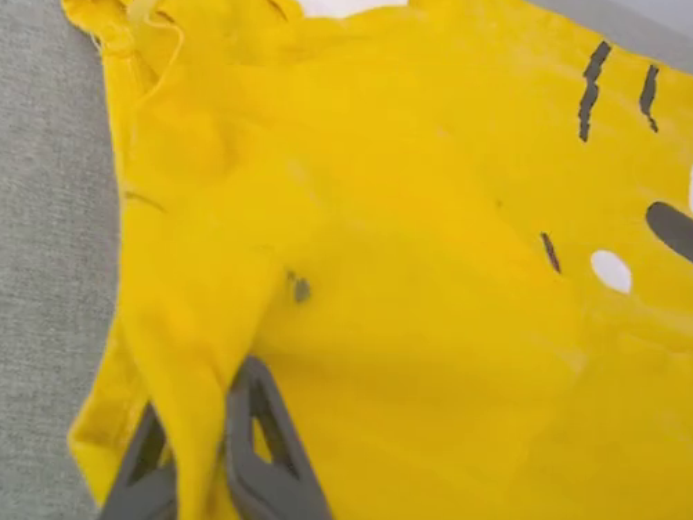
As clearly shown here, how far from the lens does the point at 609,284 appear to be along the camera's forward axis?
0.816ft

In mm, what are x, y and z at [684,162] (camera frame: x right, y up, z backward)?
(146, 42, -324)

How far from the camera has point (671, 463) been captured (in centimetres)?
21.2

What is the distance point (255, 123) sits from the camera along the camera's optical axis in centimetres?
19.5

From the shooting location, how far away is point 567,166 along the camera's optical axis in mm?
276

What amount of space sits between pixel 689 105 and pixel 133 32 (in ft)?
0.907

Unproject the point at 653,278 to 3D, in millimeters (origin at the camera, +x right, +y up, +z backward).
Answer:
(109, -7, -265)

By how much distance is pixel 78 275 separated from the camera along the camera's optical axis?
0.165m

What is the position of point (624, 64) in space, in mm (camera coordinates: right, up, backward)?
(127, 91, -341)

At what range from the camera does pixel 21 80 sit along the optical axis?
0.602 feet

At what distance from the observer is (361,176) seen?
0.207 metres

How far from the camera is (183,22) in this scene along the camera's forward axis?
20.0 centimetres

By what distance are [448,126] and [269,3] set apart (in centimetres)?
7.6

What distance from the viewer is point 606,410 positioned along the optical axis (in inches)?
8.27
